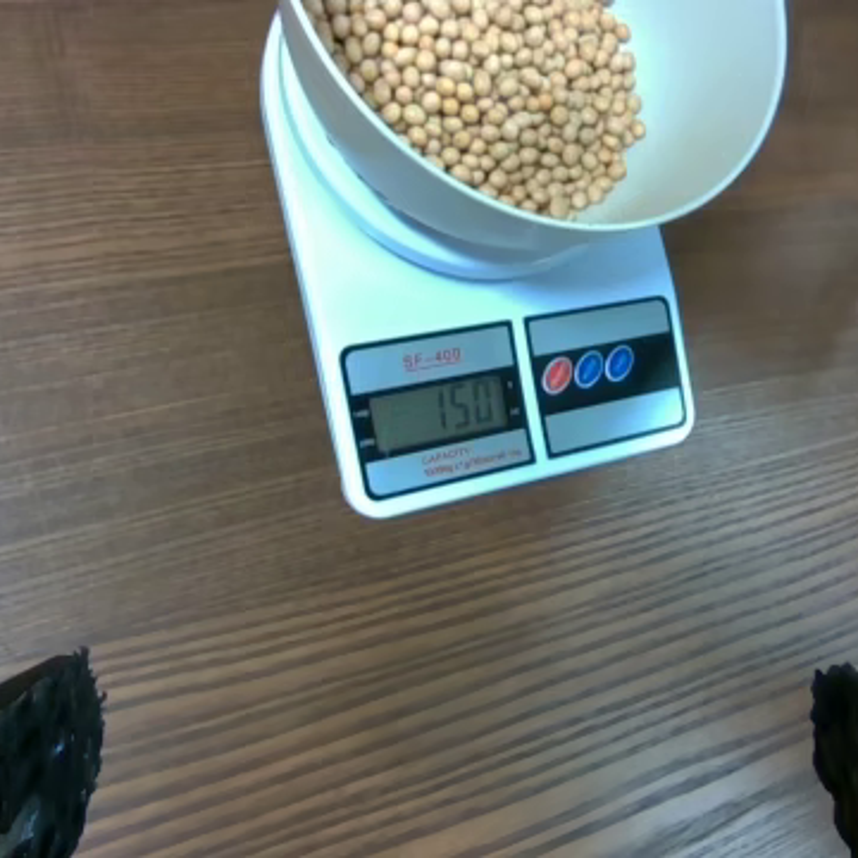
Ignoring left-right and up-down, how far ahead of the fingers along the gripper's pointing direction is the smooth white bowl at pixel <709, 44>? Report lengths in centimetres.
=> About 23.8 cm, forward only.
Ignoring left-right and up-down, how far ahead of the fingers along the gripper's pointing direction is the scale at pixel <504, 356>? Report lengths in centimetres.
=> About 20.5 cm, forward only.
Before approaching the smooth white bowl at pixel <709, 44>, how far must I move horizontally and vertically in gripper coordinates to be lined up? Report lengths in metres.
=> Move 0.083 m right and 0.075 m up.
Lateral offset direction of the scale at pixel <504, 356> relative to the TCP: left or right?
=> Hmm, right.
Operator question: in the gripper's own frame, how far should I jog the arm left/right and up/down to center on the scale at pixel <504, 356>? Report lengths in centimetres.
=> It's 1.0 cm right and 3.2 cm down in the gripper's frame.
